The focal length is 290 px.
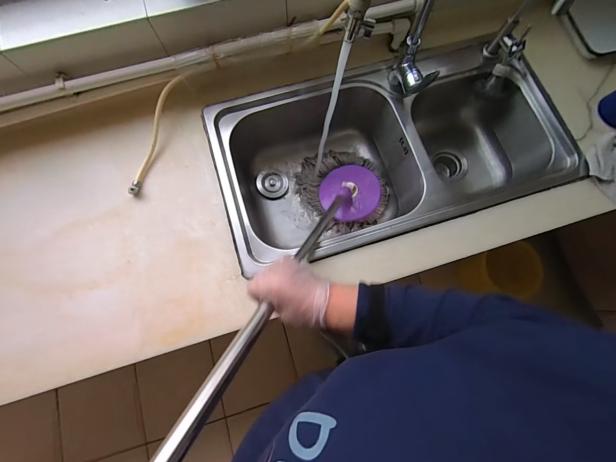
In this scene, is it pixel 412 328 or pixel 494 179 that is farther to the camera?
pixel 494 179

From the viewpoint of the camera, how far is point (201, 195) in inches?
23.82

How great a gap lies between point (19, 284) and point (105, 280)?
0.171 metres

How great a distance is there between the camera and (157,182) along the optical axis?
2.015ft

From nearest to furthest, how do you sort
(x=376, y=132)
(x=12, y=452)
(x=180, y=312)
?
(x=180, y=312) → (x=376, y=132) → (x=12, y=452)

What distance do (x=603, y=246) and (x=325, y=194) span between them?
1.226m

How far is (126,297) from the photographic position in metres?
0.557

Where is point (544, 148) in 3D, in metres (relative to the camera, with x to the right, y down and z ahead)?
(0.536, -0.187, 0.653)

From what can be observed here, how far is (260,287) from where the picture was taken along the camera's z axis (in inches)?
16.20

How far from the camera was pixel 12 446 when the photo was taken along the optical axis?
1247 millimetres

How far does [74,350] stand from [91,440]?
1062mm

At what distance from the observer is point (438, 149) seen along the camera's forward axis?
0.816 m

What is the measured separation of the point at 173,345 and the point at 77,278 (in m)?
0.239

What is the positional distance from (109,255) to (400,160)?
2.200 ft

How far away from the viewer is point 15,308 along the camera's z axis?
54.8cm

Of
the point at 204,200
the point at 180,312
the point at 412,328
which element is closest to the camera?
the point at 412,328

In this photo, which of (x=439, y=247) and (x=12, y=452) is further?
(x=12, y=452)

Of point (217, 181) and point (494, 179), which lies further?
point (494, 179)

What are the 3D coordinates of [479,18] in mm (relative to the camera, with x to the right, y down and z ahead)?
(385, -475, 645)

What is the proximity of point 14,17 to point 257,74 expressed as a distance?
1.365 feet

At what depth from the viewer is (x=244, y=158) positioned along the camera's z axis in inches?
29.81

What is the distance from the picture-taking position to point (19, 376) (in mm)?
517

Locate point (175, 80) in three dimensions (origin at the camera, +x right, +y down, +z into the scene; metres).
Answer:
(-0.264, -0.300, 0.577)
